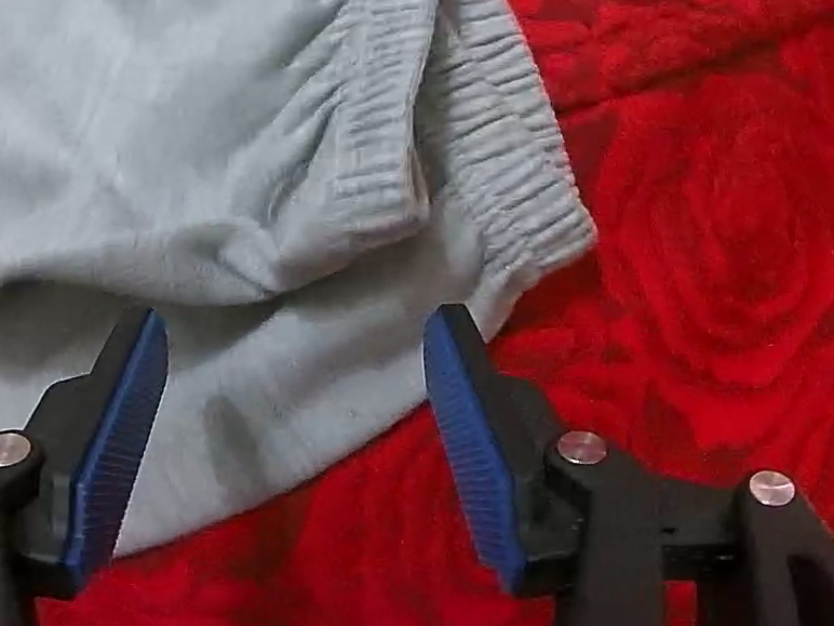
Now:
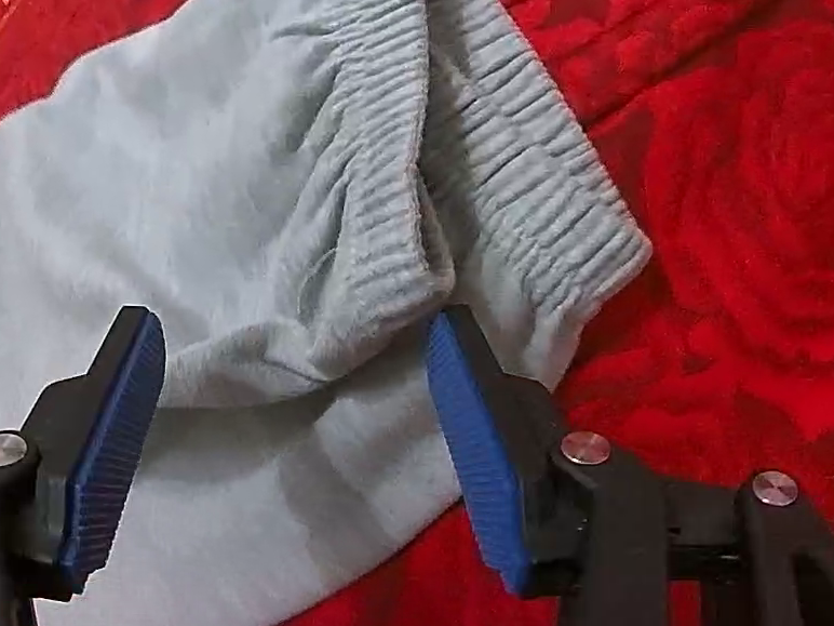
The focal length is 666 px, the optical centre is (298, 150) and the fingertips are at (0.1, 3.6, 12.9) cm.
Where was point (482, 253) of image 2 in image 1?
[446, 201]
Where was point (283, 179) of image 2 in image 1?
[264, 93]
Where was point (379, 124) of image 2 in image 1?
[380, 58]
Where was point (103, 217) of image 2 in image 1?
[56, 101]
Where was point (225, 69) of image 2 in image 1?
out of view
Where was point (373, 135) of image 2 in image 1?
[372, 66]
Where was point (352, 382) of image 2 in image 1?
[302, 296]
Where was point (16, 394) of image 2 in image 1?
out of view
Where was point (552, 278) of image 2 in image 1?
[507, 238]
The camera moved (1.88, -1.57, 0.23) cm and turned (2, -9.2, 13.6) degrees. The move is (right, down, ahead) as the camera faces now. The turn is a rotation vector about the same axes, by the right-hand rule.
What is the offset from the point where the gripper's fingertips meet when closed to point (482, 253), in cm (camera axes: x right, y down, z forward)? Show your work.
Same point in image 1: (446, 201)
Lens distortion: small
Corrected for the turn = (446, 201) rotated by (-2, 9.2, -13.6) degrees = (574, 176)
Parallax in x = 574 - 482 = 92 px
Pixels from centre = 574 - 298 = 276 px
Depth = (focal length * move right - pixels from centre * move ahead) / parallax = (666 * 1.88 - 276 * 0.23) / 92 = (1252.08 - 63.48) / 92 = 1188.6 / 92 = 12.9 cm
Right of the camera ~ 3.7 cm
Down from the camera ~ 2.1 cm
From the fingertips = (right, down, depth) - fingertips = (3.7, 2.1, 12.9) - (0.1, 3.6, 12.9) = (3.6, -1.5, 0.0) cm
Between the fingers? maybe
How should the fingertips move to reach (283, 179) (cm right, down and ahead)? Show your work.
Same point in image 1: (264, 93)
Lens distortion: small
Corrected for the turn = (264, 93) rotated by (-2, 9.2, -13.6) degrees = (360, 113)
Parallax in x = 360 - 283 = 77 px
Pixels from centre = 360 - 298 = 62 px
Depth = (focal length * move right - pixels from centre * move ahead) / parallax = (666 * 1.88 - 62 * 0.23) / 77 = (1252.08 - 14.26) / 77 = 1237.82 / 77 = 16.1 cm
Right of the camera = (x - centre x) * depth / focal length = (283 - 298) * 16.1 / 666 = -0.4 cm
Down from the camera = (y - centre y) * depth / focal length = (179 - 150) * 16.1 / 666 = 0.7 cm
From the fingertips = (right, down, depth) - fingertips = (-0.4, 0.7, 16.1) - (0.1, 3.6, 12.9) = (-0.5, -2.9, 3.2) cm
Between the fingers? no
